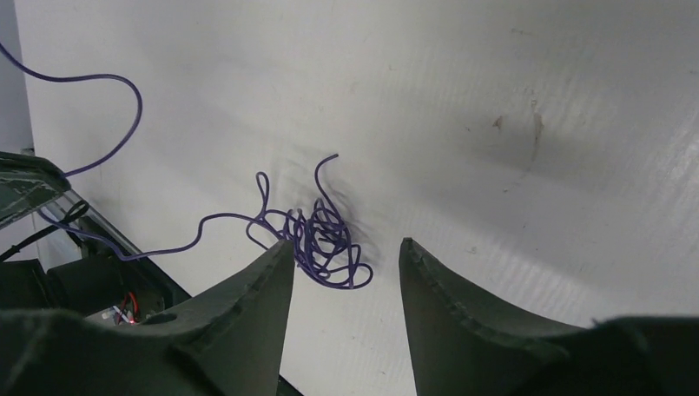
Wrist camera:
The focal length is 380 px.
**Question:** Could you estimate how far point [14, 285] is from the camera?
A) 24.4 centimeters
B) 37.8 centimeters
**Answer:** B

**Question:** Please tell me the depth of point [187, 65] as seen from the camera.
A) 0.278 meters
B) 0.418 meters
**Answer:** A

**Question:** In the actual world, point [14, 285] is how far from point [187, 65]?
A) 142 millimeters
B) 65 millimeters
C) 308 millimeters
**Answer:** C

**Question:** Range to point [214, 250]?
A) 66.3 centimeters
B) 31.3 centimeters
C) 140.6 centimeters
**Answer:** B

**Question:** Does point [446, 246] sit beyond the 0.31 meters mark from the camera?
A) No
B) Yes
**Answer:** A

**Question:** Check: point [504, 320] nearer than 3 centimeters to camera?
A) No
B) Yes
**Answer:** A

